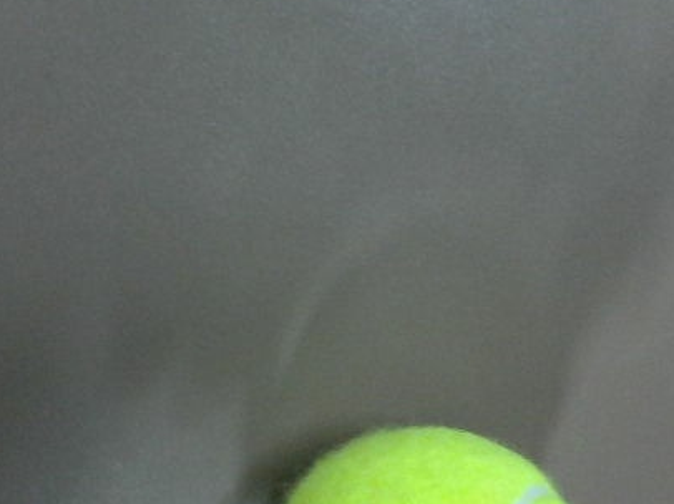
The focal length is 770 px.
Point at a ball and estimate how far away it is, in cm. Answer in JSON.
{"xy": [415, 491], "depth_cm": 13.3}
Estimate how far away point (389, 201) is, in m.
0.177
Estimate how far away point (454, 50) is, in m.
0.179
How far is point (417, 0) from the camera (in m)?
0.176
